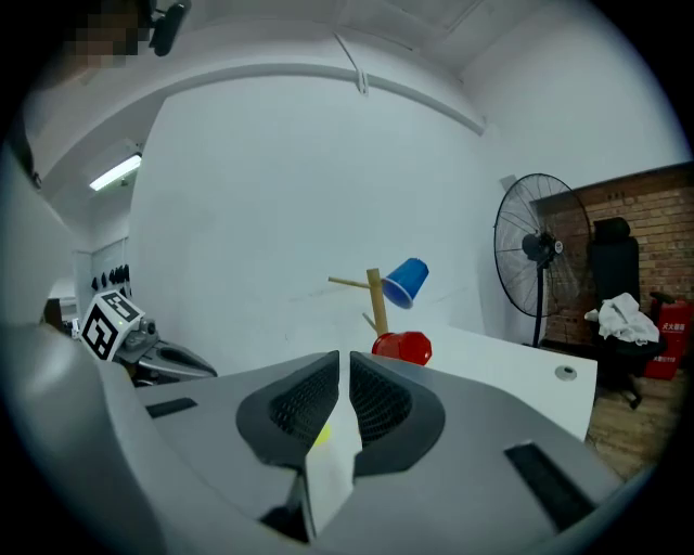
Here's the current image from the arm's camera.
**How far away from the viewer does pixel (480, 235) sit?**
80.0 centimetres.

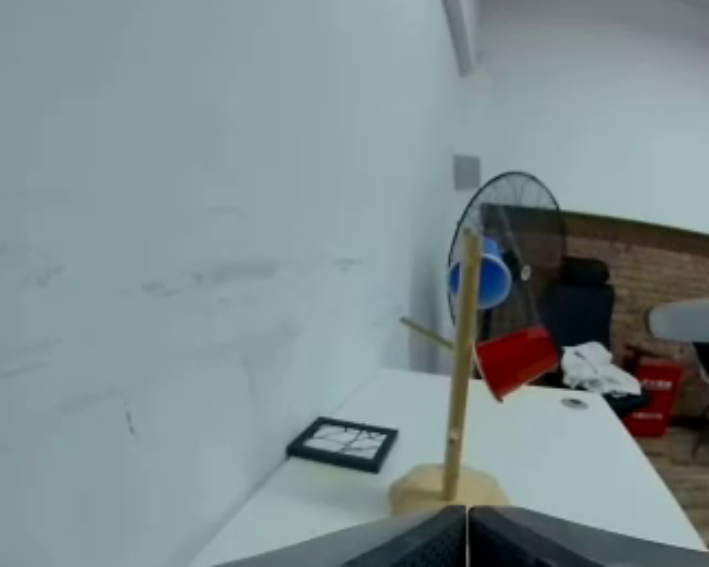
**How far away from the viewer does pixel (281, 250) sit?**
49.4 centimetres.

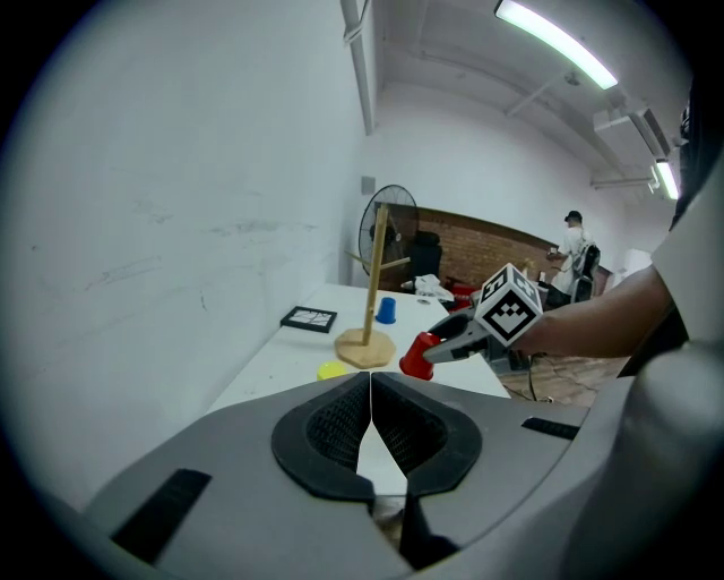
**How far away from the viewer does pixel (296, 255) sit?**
54.6 centimetres.

